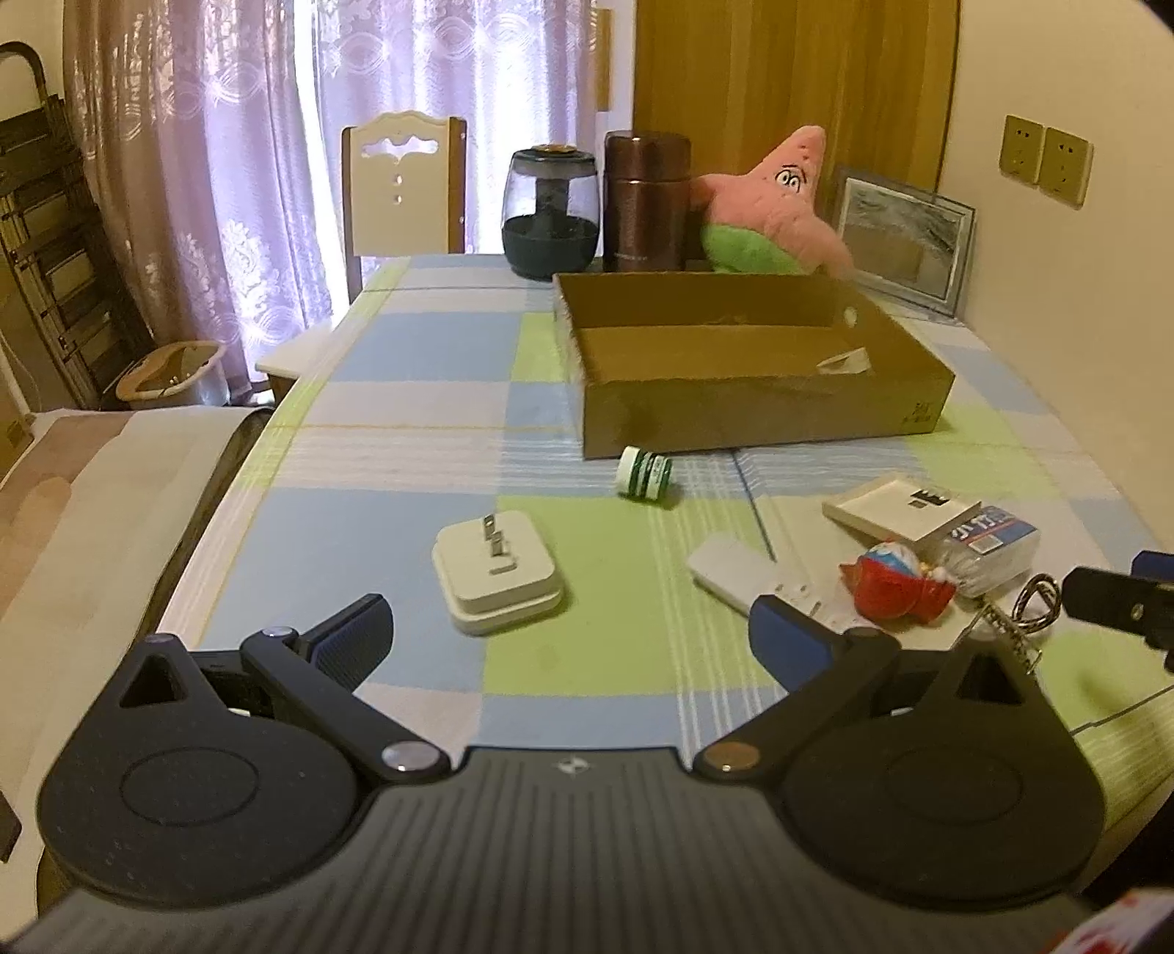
- In the camera image, is the white charger block at [499, 573] up or down from the open cardboard box at [763, 418]?
- Down
- The open cardboard box at [763, 418]: which way does the white charger block at [499, 573] have to move to get there, right or left?
- Right
- Is the green-and-white small bottle narrower than a width of 7 cm? (yes/no)
- Yes
